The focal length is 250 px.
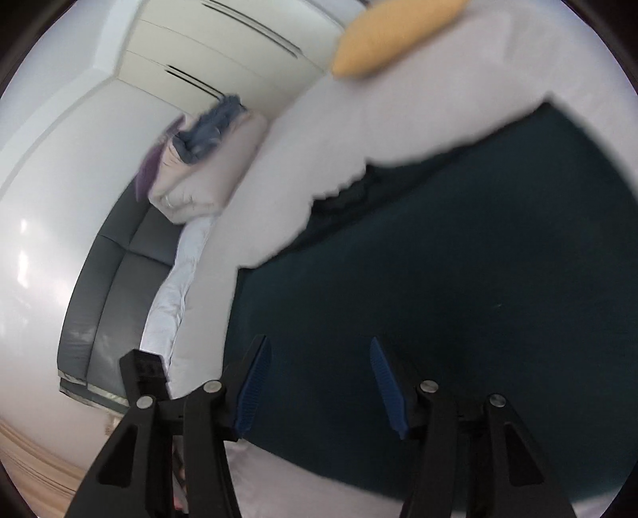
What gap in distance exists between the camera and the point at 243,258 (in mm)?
510

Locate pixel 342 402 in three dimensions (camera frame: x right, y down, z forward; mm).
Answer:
(16, 92, 158)

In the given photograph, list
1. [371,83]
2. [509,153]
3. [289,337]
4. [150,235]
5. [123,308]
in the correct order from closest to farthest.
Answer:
[509,153]
[289,337]
[371,83]
[123,308]
[150,235]

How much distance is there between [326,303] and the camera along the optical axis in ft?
0.700

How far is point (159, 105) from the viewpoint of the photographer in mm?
1487

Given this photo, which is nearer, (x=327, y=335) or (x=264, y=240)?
(x=327, y=335)

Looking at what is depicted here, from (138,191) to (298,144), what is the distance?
103.5cm

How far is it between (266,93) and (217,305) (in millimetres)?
1918

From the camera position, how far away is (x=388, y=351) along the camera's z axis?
10.4 cm

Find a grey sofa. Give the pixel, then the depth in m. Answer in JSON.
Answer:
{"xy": [116, 275], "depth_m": 1.066}

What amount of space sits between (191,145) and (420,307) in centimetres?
114.4

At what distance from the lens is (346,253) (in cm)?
22.3

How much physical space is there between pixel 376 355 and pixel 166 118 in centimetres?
246.6

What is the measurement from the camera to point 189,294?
34.98 inches

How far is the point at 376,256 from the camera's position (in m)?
0.192

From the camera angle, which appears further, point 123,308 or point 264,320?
point 123,308

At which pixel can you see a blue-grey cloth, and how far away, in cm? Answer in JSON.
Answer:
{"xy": [211, 127], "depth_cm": 90.9}

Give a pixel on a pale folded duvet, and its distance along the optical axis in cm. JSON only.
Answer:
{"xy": [207, 172], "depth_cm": 96.0}

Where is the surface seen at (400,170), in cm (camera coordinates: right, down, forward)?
(7.8, -10.1, 21.4)

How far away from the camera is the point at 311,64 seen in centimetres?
136.1
